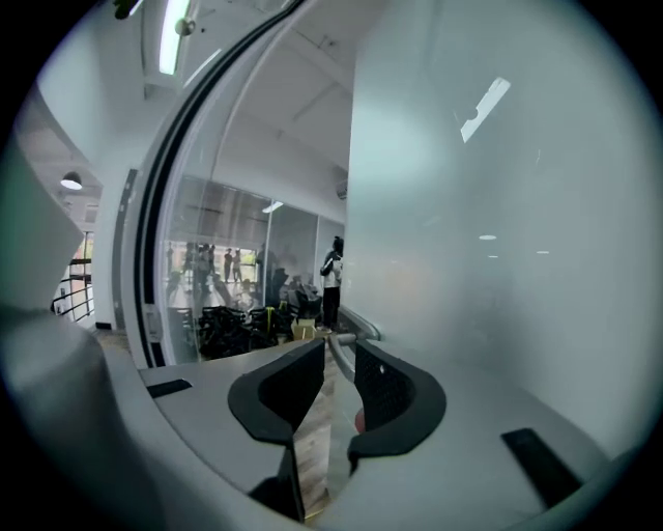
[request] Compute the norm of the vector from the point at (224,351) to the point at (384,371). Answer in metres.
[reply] about 1.80 metres
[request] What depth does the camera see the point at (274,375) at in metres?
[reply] about 0.06 metres
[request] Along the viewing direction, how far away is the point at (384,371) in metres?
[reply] about 0.08 metres
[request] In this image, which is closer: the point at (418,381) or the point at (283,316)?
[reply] the point at (418,381)
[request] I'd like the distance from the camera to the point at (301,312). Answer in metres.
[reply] about 2.13 metres
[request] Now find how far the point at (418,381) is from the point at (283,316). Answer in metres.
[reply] about 2.07 metres
